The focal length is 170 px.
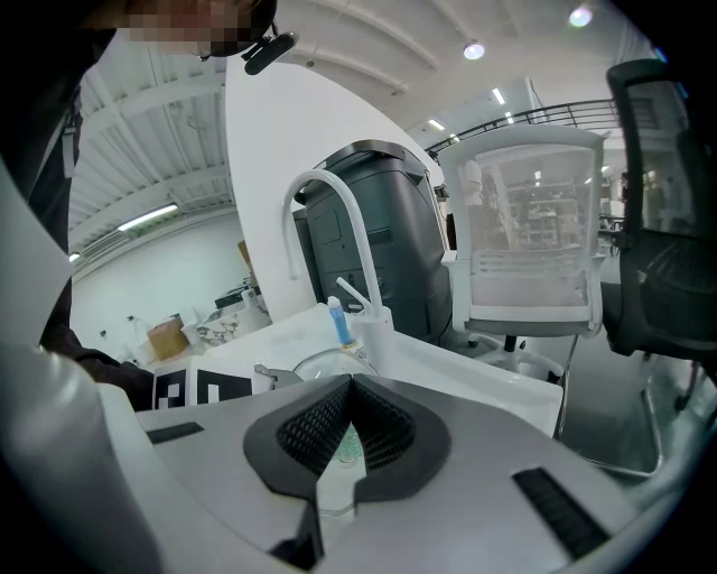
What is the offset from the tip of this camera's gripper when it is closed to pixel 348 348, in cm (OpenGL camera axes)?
(0.0, -7.3, -27.5)

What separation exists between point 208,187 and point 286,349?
3.553m

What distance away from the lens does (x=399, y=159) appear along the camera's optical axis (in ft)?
1.564

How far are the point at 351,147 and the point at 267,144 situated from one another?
0.567 meters

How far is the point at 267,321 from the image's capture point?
1.035 m

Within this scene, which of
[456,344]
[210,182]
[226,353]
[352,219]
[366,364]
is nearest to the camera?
[352,219]

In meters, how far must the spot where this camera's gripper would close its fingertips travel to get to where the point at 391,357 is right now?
0.172

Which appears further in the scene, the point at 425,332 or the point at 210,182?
the point at 210,182

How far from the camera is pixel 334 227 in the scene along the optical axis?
660 mm

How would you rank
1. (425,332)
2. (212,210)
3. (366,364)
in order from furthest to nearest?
(212,210) → (425,332) → (366,364)

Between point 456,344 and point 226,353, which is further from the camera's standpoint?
point 456,344

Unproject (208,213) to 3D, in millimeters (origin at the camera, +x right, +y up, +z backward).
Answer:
(-2959, 1665, -2697)

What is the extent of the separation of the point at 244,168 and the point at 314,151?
0.473m

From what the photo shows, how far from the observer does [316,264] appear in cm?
89.1

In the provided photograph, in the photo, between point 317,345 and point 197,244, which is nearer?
point 317,345

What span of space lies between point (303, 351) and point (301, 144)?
1.112 metres

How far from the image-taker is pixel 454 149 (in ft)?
0.954

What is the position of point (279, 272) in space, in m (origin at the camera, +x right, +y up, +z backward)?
(-0.350, 0.101, -0.779)

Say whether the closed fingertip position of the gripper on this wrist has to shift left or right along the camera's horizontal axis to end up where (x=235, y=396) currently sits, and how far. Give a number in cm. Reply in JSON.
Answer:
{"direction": "left", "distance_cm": 7.5}

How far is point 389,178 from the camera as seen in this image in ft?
1.576

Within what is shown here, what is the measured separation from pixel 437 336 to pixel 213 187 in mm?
3855

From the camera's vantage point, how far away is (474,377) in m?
0.188

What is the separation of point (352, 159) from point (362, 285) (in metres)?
0.454

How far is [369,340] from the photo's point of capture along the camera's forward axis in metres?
0.248

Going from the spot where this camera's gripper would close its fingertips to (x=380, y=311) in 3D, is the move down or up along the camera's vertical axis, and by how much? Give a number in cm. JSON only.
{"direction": "up", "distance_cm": 2.8}

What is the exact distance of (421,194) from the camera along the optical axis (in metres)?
0.556

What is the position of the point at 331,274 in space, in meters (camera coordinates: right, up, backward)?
(-0.097, 0.091, -0.781)
